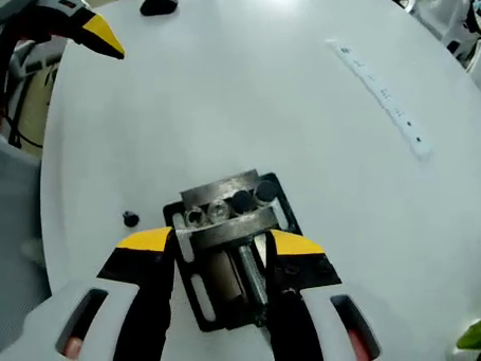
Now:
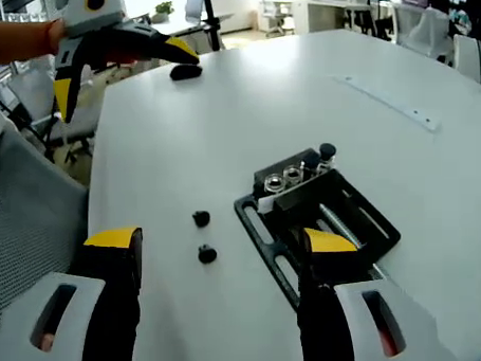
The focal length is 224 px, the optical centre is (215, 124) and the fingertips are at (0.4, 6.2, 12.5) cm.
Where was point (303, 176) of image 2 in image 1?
[229, 214]
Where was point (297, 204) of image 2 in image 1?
[213, 245]
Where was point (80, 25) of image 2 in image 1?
out of view
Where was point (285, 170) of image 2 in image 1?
[213, 201]
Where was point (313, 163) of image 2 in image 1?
[243, 205]
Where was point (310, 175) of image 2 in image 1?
[236, 214]
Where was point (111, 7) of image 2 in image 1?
out of view
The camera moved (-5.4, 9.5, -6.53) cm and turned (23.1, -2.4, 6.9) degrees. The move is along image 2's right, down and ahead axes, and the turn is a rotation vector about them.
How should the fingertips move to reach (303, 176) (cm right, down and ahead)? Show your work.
Same point in image 1: (229, 214)
Lens distortion: small
With the camera's turn undone = (229, 214) rotated by (-23.1, 2.4, -6.9) degrees = (265, 344)
Shift in y = 344 - 176 = 168 px
Pixels from centre = 344 - 124 = 220 px
Depth = (focal length * move down - pixels from centre * move ahead) / shift = (224 * 9.5 - 220 * (-6.53)) / 168 = (2128 - (-1436.6)) / 168 = 3564.6 / 168 = 21.2 cm
Right of the camera: about 9.0 cm
Down from the camera: about 5.3 cm
Offset = (right, down, depth) - fingertips = (9.0, 5.3, 21.2) - (0.4, 6.2, 12.5) = (8.6, -0.9, 8.7) cm
Would the fingertips close on that exact spot? no
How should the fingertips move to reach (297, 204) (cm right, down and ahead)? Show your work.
Same point in image 1: (213, 245)
Lens distortion: significant, but it mostly cancels in the depth
With the camera's turn undone = (213, 245) rotated by (-23.1, 2.4, -6.9) degrees = (251, 404)
Shift in y = 404 - 204 = 200 px
Pixels from centre = 404 - 124 = 280 px
Depth = (focal length * move down - pixels from centre * move ahead) / shift = (224 * 9.5 - 280 * (-6.53)) / 200 = (2128 - (-1828.4)) / 200 = 3956.4 / 200 = 19.8 cm
Right of the camera: about 8.0 cm
Down from the camera: about 7.8 cm
Offset = (right, down, depth) - fingertips = (8.0, 7.8, 19.8) - (0.4, 6.2, 12.5) = (7.6, 1.6, 7.3) cm
Would the fingertips close on that exact spot? no
